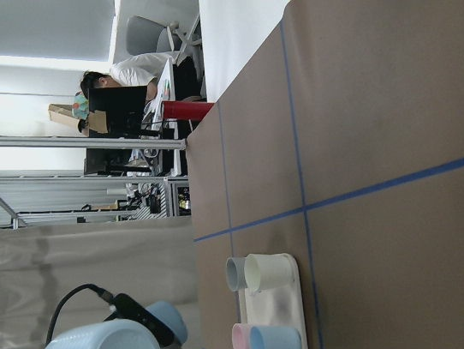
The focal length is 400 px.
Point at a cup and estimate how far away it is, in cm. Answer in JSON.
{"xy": [274, 343], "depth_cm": 76.2}
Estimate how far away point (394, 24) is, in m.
0.532
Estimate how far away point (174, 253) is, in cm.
206.2
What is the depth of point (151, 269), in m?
2.021
